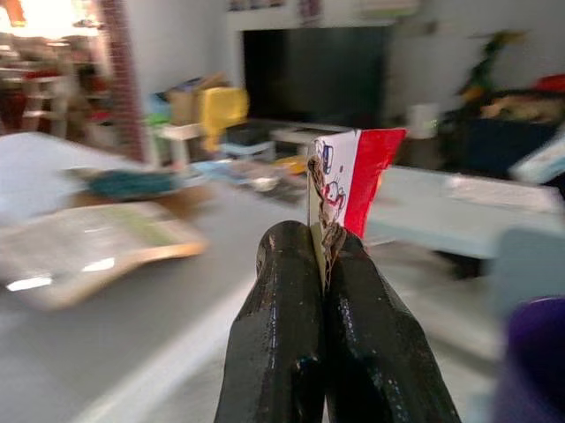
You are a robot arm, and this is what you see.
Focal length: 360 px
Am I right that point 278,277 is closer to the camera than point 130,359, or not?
yes

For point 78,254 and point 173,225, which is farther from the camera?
point 173,225

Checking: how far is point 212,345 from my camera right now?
12.8 in

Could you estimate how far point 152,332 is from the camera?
11.4 in

